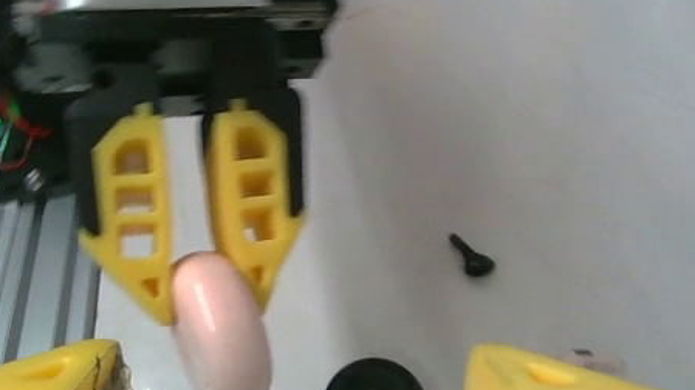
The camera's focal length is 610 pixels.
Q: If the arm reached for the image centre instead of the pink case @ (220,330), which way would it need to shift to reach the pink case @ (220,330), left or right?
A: left
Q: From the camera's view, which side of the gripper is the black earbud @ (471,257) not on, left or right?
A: left
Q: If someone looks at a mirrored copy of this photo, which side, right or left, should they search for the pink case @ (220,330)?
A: right
